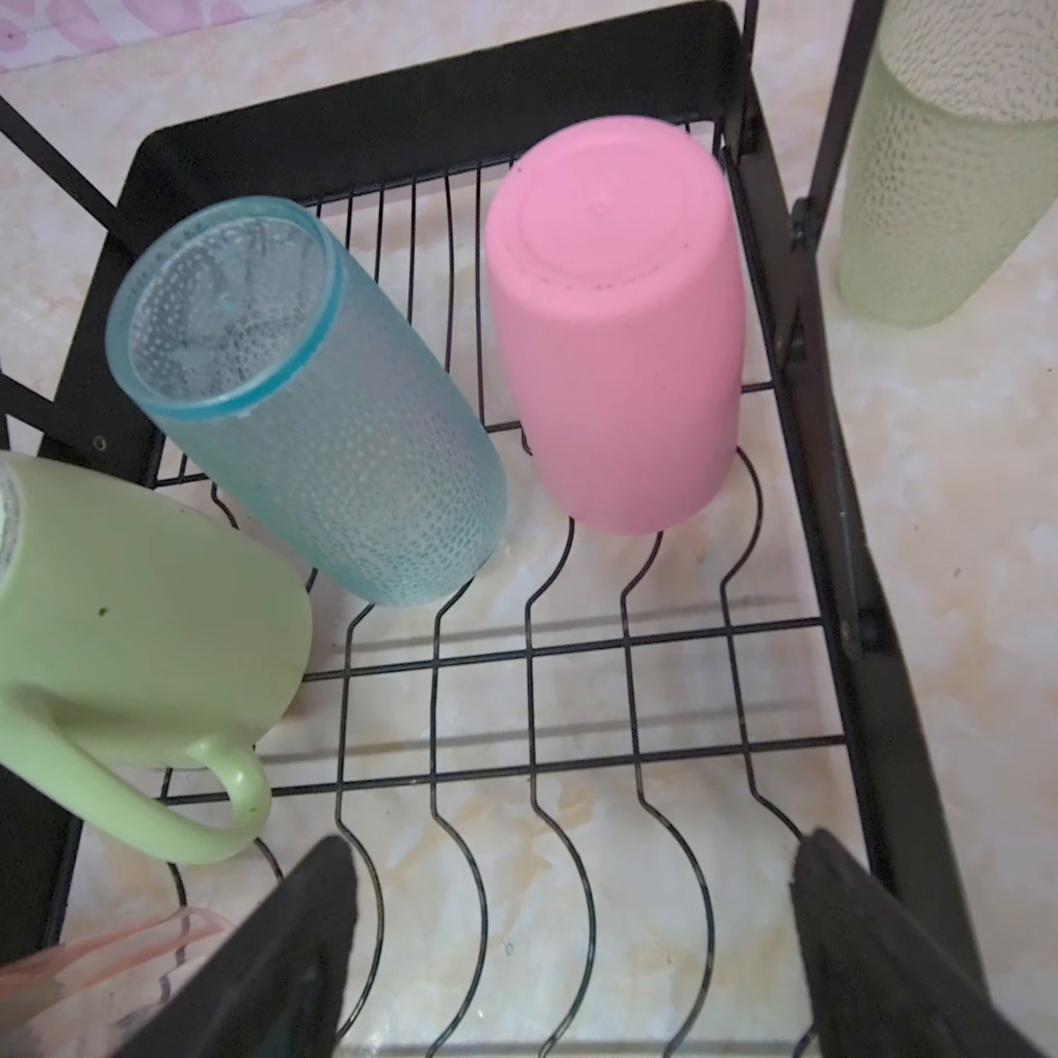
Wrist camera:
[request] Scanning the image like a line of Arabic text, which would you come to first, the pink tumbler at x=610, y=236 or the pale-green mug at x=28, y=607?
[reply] the pink tumbler
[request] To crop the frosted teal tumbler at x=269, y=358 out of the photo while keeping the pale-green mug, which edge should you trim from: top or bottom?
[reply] top
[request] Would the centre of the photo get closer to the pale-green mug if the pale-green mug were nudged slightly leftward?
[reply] no
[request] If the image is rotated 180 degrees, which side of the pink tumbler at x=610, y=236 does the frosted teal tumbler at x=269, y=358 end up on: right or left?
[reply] right
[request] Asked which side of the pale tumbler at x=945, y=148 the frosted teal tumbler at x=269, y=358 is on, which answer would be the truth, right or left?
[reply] left
